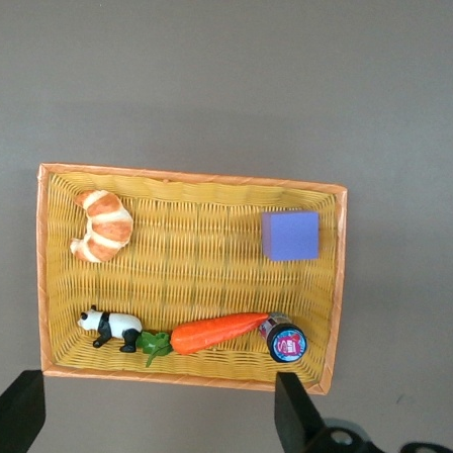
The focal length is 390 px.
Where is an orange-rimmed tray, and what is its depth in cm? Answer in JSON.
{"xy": [42, 262], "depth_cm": 51.0}
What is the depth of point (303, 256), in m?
0.50
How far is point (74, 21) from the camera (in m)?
0.53
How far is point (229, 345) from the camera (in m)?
0.58
